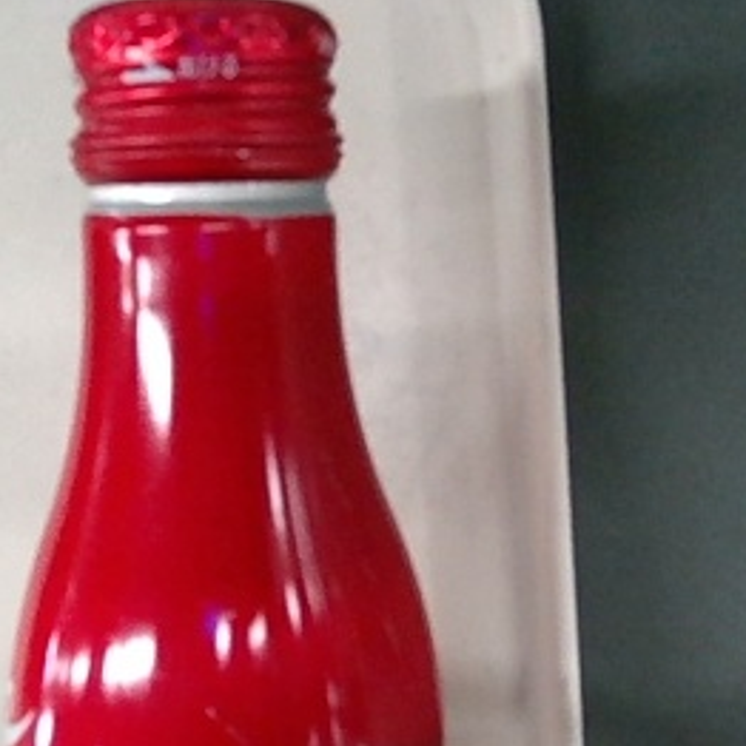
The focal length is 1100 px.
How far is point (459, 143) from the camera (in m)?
0.175
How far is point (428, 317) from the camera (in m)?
0.180
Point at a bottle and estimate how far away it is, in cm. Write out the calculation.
Pixel: (223, 733)
Edge pixels: (41, 555), (405, 555)
Apparent span = 405 - 41 = 364 px
Physical span ≈ 4.1 cm
Distance = focal length * physical span / apparent span = 1100 * 4.1 / 364 = 12.4 cm
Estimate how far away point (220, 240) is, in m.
0.113
